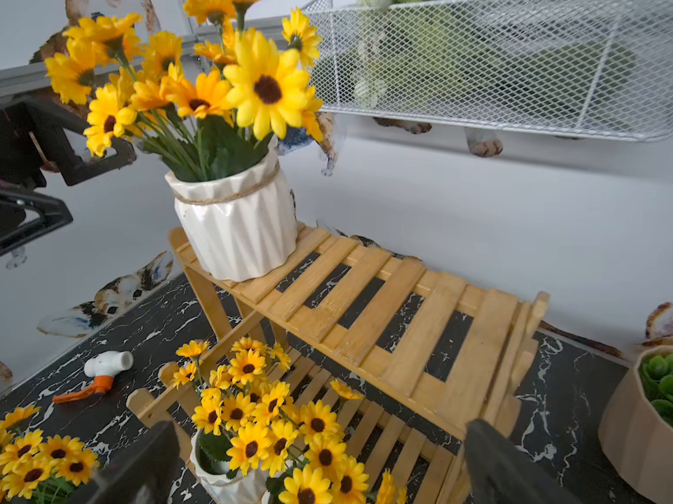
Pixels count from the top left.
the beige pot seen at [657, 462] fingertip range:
16.0 inches
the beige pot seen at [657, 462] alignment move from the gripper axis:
right by 13.0 inches; down by 8.0 inches
